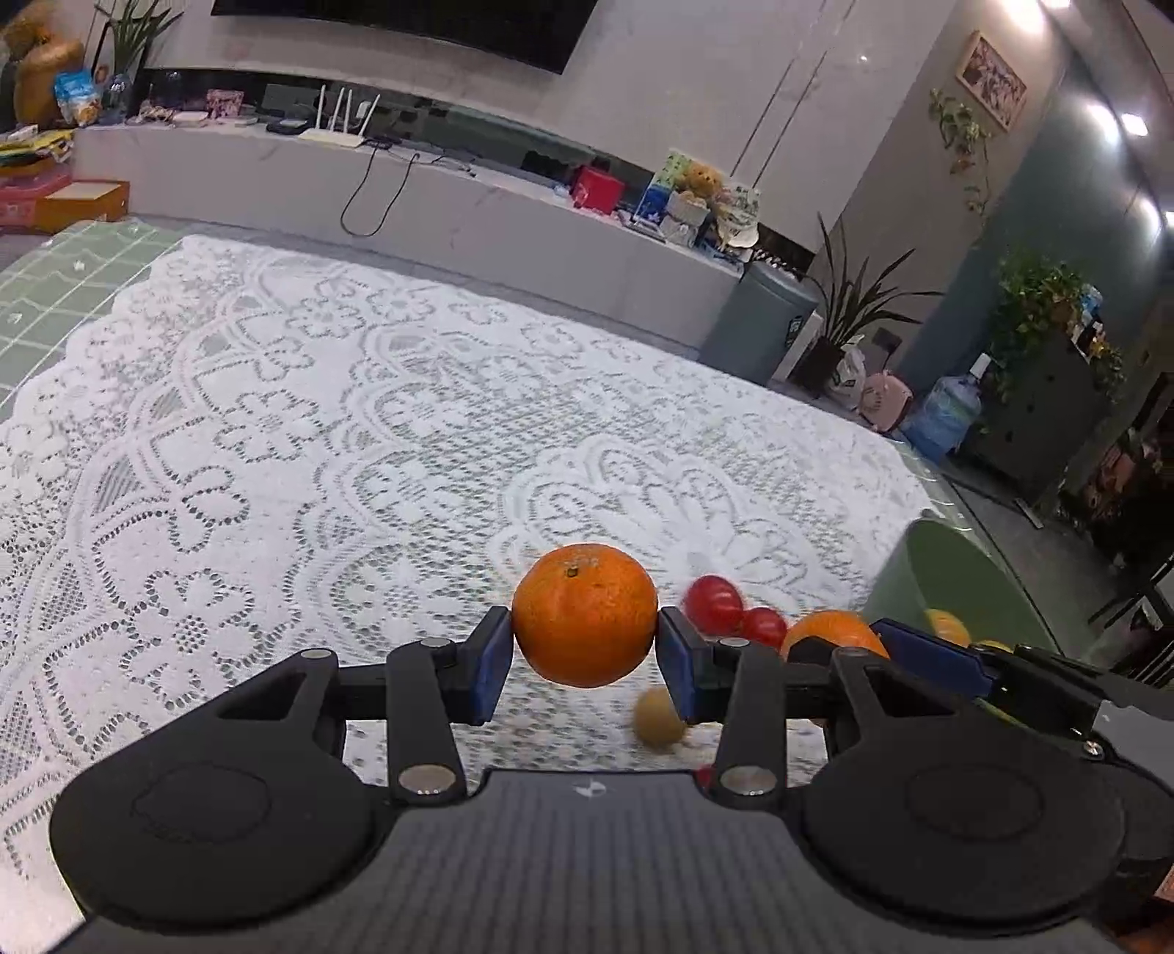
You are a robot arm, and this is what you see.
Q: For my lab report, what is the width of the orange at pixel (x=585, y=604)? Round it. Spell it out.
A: four centimetres
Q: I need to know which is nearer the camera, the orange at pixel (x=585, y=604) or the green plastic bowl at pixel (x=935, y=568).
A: the orange
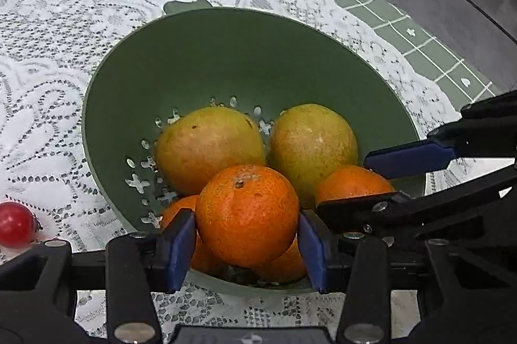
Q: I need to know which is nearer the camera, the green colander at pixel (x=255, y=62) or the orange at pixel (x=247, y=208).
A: the orange
